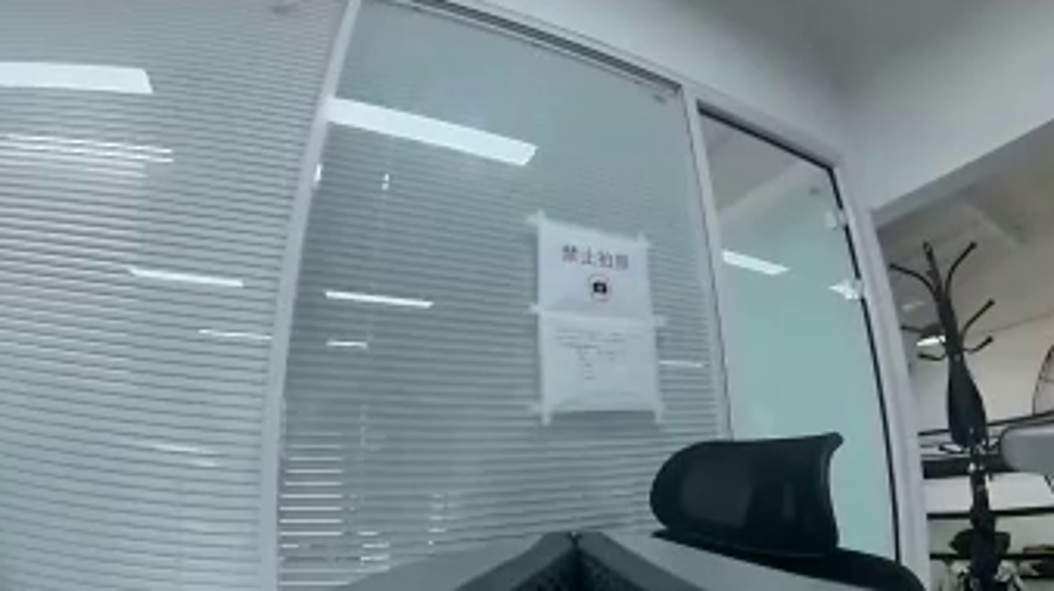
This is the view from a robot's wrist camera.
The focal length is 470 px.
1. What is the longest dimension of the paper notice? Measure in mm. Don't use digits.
four hundred forty millimetres
